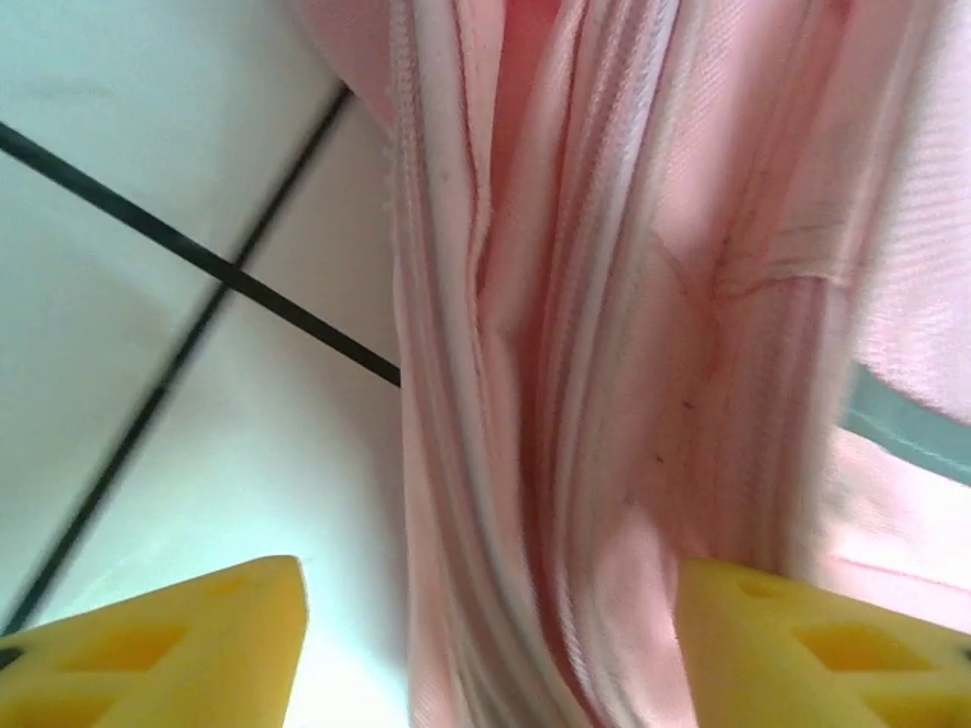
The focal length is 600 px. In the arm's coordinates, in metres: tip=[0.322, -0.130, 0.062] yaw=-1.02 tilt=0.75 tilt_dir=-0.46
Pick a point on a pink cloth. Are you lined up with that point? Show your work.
Pink cloth: pixel (578, 448)
Where the gripper would land if lowered straight down: (475, 576)
Offset right in the image ≈ 0.016 m
Offset up in the image ≈ 0.020 m
Image right, in the arm's axes = (cos(yaw), sin(yaw)) = (cos(-1.02), sin(-1.02)) = (0.523, -0.852)
Image up, in the arm's axes = (-sin(yaw), cos(yaw)) = (0.852, 0.523)
Move = offset right * image right + offset up * image up = 0.016 * (0.523, -0.852) + 0.020 * (0.852, 0.523) = (0.025, -0.003) m
New position = tip + move = (0.322, -0.130) + (0.025, -0.003) = (0.347, -0.133) m
Distance to move = sqrt(0.025^2 + (-0.003)^2) = 0.025 m
Lined up (within 0.02 m)? 0.025 >= 0.02, so no
